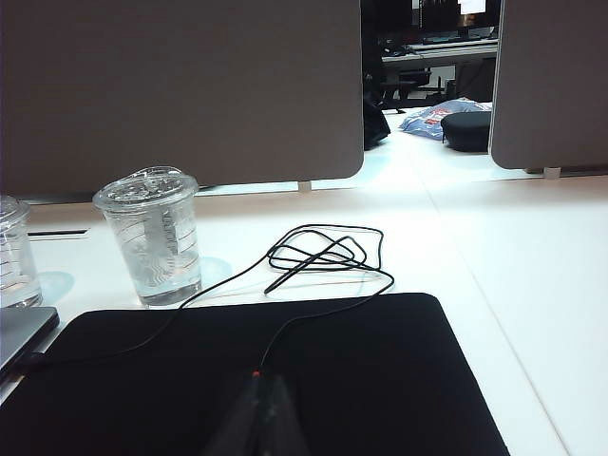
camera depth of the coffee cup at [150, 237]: 40.0 cm
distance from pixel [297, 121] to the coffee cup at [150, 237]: 34.6 cm
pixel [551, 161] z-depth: 67.5 cm
